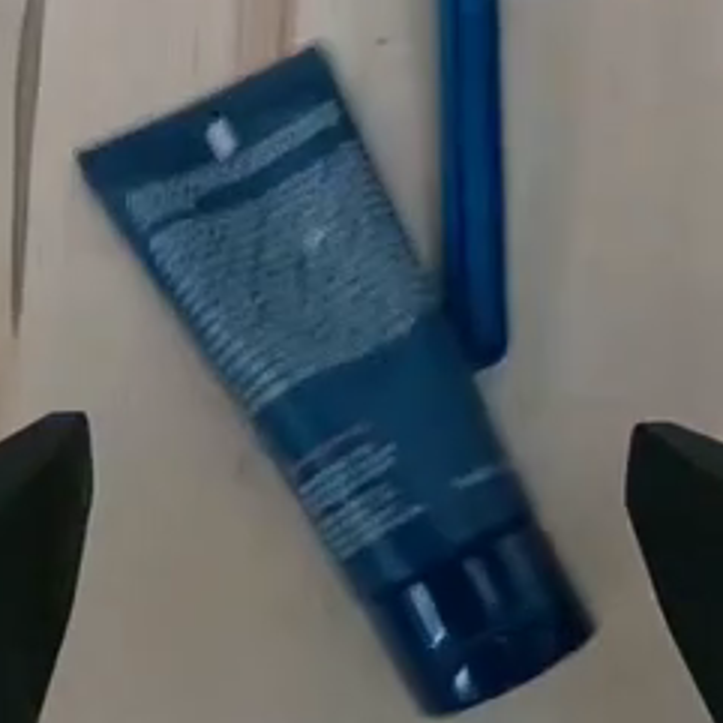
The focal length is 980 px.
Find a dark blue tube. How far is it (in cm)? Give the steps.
Position in the image: (238, 187)
Endpoints: (199, 104), (480, 701)
Span in pixels = sqrt((480 - 199)^2 + (701 - 104)^2) = 660 px
True span: about 10.5 cm
Distance = focal length * true span / span in pixels = 980 * 10.5 / 660 = 15.6 cm
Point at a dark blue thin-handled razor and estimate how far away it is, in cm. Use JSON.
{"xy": [478, 223], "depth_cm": 16.0}
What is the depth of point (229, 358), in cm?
15.4
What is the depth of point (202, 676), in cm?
16.1
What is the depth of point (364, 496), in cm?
14.3
